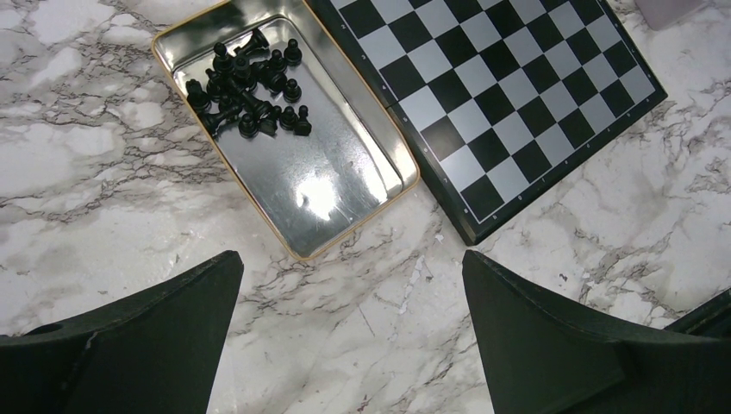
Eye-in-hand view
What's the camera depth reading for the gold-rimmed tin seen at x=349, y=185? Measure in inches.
12.7
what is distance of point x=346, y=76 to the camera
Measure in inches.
12.5
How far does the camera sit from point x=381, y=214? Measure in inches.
12.9
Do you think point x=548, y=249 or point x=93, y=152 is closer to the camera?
point x=93, y=152
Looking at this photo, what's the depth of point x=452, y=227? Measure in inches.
13.4
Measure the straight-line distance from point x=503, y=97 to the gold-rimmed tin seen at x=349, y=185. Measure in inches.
6.6
